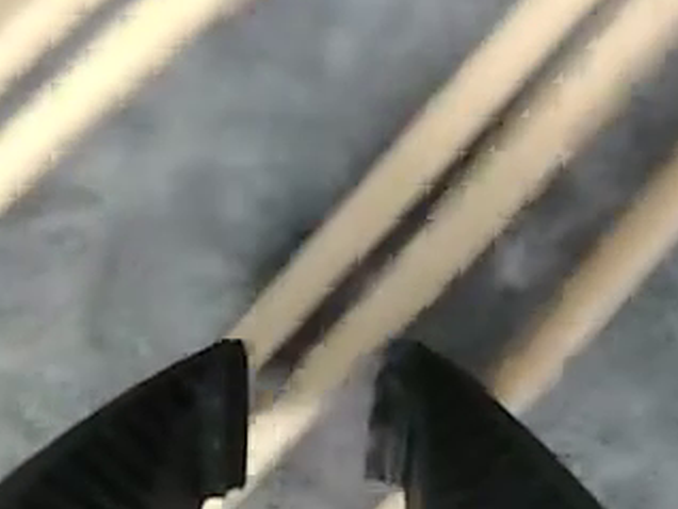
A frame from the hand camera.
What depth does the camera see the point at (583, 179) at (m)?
0.111 m
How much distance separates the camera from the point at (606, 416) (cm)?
12.9 cm
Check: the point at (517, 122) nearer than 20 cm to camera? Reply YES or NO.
YES
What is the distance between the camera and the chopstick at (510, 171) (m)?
0.110 m
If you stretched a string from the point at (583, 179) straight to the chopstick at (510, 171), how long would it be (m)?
0.008 m
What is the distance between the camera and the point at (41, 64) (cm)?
10.5 cm
